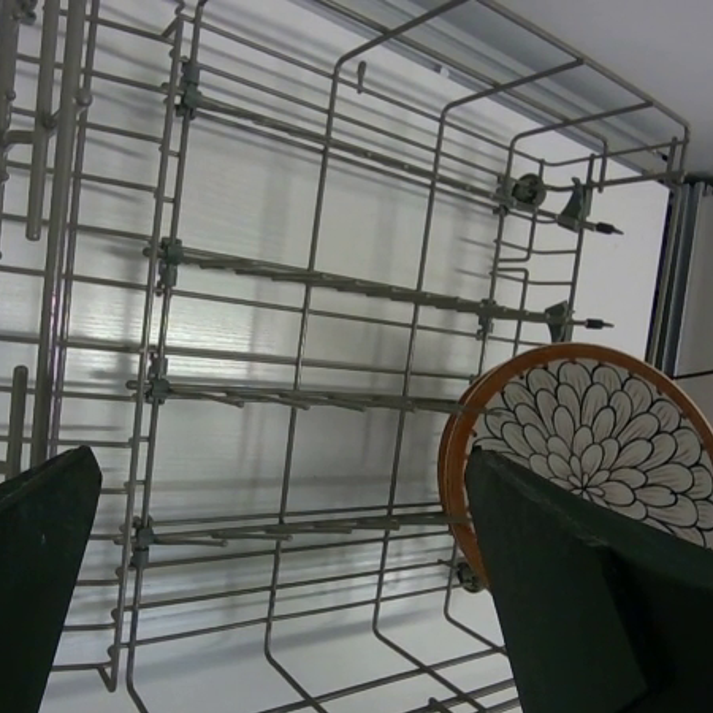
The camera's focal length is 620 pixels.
In this image, the rack at [84, 170] sits on the gripper's left.
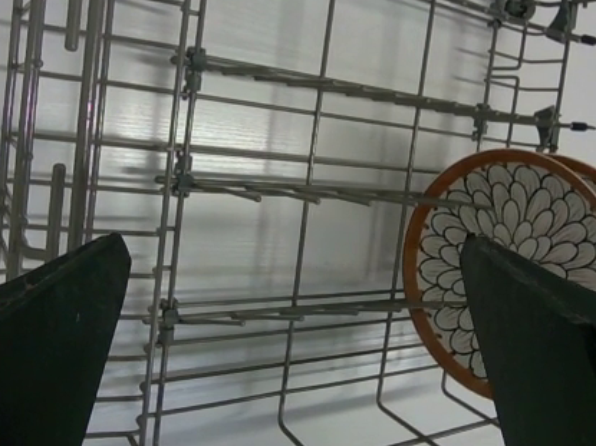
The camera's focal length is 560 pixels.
In this image, the rack at [137, 108] sits on the gripper's left.
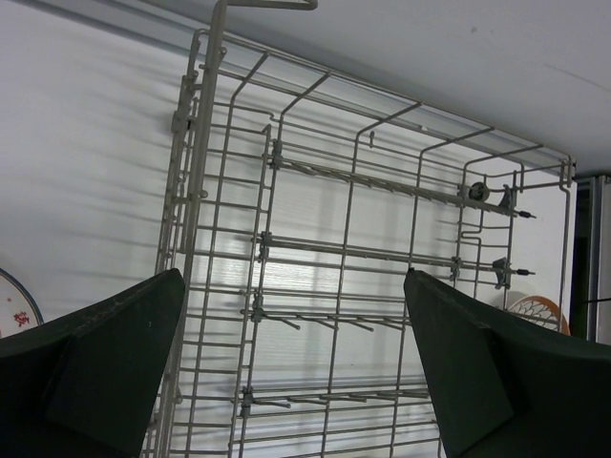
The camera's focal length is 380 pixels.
In this image, the rack at [284, 138] sits on the gripper's left.
